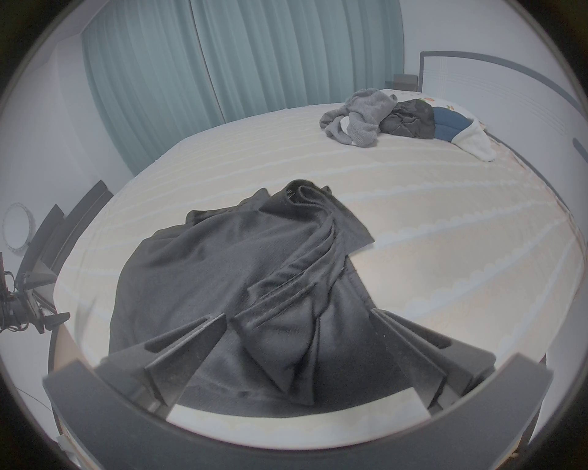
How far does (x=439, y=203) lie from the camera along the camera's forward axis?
6.82 inches

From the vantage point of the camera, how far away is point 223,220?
0.597ft

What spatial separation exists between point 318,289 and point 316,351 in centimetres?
4.5

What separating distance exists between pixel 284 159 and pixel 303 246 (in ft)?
0.80

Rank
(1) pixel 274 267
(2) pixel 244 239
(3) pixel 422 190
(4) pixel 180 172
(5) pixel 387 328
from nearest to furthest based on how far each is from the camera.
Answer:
(5) pixel 387 328, (1) pixel 274 267, (2) pixel 244 239, (3) pixel 422 190, (4) pixel 180 172

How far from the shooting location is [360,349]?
90mm

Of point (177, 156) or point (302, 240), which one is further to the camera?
point (177, 156)

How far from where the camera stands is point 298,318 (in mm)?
106

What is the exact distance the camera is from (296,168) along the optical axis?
10.95 inches

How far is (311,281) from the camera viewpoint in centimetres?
12.2

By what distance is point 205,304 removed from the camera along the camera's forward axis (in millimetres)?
120

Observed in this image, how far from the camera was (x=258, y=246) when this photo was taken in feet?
0.49

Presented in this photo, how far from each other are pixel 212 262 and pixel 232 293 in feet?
0.16

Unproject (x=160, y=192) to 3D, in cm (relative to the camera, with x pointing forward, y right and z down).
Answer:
(35.5, -37.1, -12.3)

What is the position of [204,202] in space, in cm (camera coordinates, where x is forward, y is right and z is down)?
(26.1, -16.1, -6.1)

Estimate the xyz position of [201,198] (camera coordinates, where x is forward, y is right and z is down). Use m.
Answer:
(0.272, -0.174, -0.071)

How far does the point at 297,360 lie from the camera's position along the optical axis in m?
0.09

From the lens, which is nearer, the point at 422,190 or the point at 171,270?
the point at 171,270

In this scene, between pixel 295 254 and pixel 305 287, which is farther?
pixel 295 254

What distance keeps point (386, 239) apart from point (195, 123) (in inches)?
73.30

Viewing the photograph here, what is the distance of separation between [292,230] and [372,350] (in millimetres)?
126

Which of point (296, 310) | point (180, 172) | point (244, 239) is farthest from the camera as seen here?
point (180, 172)
